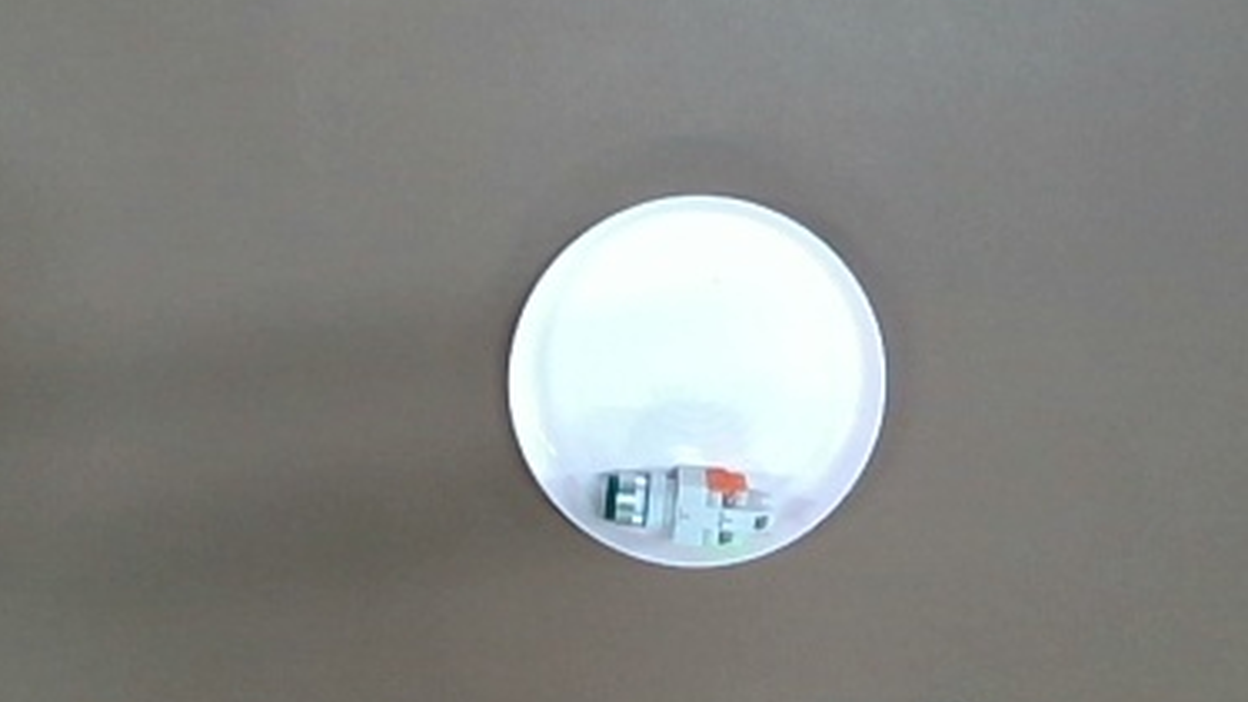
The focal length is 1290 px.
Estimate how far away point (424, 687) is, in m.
0.668
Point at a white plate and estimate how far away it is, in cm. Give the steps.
Location: (700, 334)
Endpoints: (510, 380), (883, 380)
Size in the image = 883 - 510 = 373 px
Actual size ≈ 18.4 cm
Depth = focal length × actual size / size in the image = 1290 × 18.4 / 373 = 63.6 cm
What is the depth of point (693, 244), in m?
0.636
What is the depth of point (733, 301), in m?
0.641
